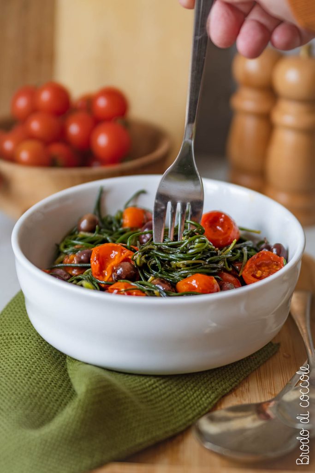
Estimate, in the real 3D scene, the distance from the wooden pepper grinder at pixel (x=251, y=119) to the halved cherry tomato at pixel (x=198, y=284). No need to be exact.
Answer:
333 mm
Longest visible extent of the bowl rim at pixel (x=152, y=299)? No need to be exact.
Answer:
162 mm
How long do you think the white ceramic bowl at pixel (x=153, y=317) is? No need to be exact.
Answer:
152 mm
How long is the halved cherry tomato at pixel (x=198, y=284) physically? No need to be exact.
Answer:
24 mm
